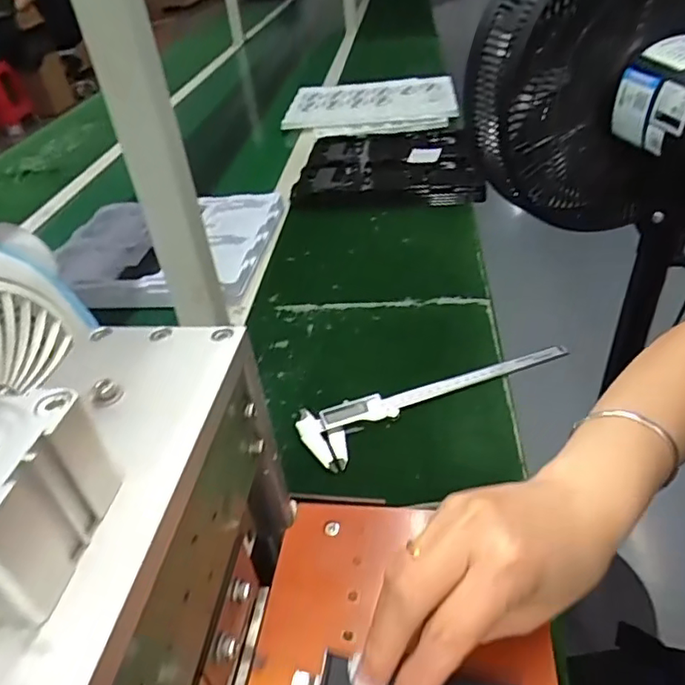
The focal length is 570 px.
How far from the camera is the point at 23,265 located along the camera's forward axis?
424 millimetres

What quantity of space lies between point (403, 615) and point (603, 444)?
0.151 meters

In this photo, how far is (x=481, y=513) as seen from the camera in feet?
0.802

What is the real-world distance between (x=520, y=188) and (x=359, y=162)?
469 mm

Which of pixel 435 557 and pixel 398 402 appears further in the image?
pixel 398 402

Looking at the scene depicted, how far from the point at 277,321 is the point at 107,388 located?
0.456 m

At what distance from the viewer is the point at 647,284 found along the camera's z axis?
0.681 meters

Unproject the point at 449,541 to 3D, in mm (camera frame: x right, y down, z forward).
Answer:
(46, 85, 243)

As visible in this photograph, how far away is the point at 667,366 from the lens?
1.185 ft

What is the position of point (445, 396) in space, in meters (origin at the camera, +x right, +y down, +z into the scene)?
(0.101, 0.054, 0.560)

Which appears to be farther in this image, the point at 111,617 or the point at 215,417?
the point at 215,417

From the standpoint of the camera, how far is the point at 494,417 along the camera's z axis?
548 millimetres

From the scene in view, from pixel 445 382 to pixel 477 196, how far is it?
1.445 ft

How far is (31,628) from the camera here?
0.155 m

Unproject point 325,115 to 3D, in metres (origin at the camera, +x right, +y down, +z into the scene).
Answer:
(-0.037, -0.509, 1.273)

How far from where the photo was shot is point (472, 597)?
0.758 ft

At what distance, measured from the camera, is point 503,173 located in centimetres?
62.5

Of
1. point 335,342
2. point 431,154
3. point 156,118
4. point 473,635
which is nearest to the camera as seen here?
point 473,635

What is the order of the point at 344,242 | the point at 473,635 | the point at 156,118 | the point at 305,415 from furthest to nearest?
1. the point at 344,242
2. the point at 305,415
3. the point at 156,118
4. the point at 473,635

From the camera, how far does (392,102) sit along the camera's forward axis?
1.319 m

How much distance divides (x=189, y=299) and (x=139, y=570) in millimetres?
404

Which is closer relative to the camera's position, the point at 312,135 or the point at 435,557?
the point at 435,557

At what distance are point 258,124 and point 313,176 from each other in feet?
4.495
